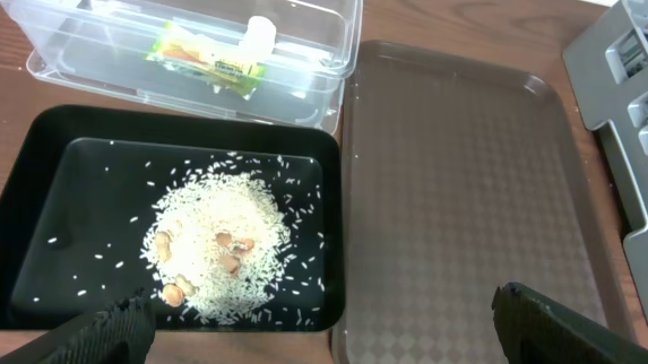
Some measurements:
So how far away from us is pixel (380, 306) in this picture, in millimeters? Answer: Estimated at 336mm.
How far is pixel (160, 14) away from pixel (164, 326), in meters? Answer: It comes to 0.358m.
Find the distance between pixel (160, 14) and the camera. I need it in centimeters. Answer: It's about 43.9cm away.
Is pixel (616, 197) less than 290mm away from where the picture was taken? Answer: no
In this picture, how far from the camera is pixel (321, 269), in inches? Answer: About 13.4in.
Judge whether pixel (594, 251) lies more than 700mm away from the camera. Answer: no
